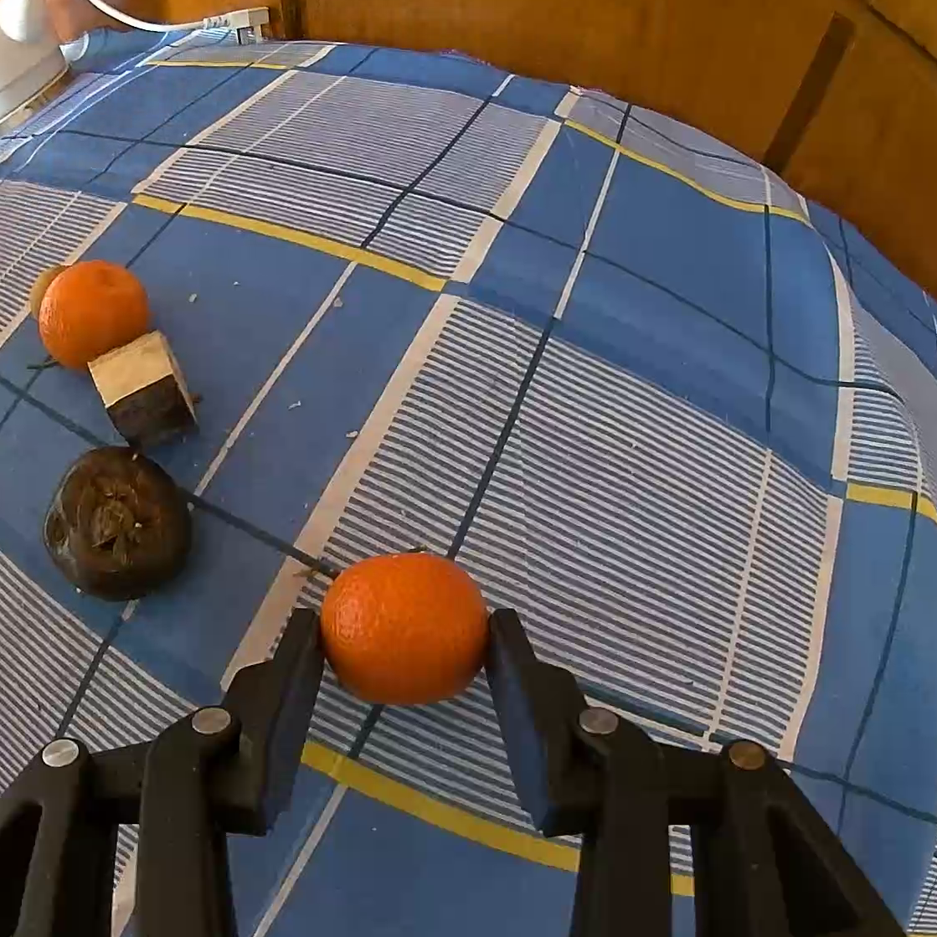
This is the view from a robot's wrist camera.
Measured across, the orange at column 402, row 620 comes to 4 cm.
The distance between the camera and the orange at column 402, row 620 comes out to 10 cm.
